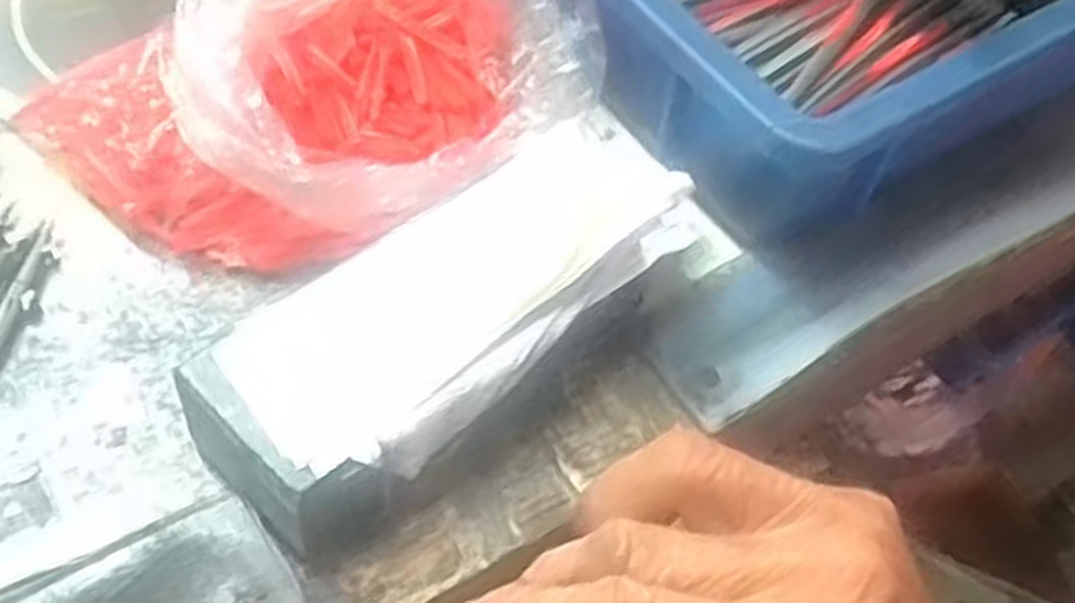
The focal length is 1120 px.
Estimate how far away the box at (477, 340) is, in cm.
37.3
